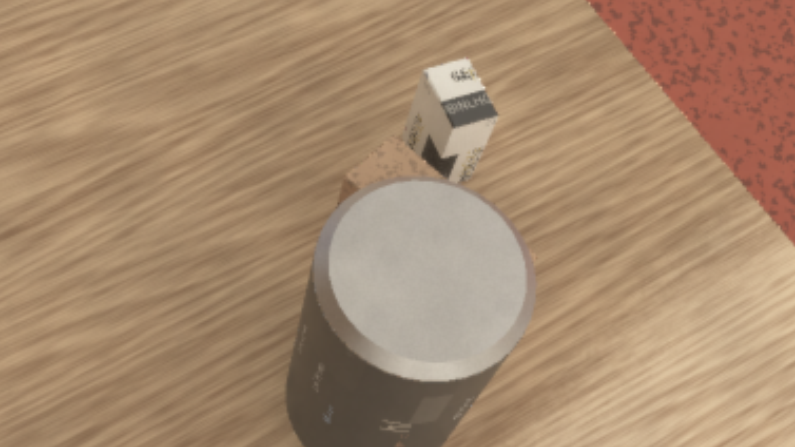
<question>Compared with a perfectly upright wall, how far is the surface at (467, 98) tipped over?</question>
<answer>roughly 90 degrees</answer>
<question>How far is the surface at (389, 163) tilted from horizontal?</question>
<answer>roughly 0 degrees</answer>
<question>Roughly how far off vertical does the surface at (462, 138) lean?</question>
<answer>roughly 0 degrees</answer>
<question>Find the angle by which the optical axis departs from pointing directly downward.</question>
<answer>roughly 29 degrees</answer>
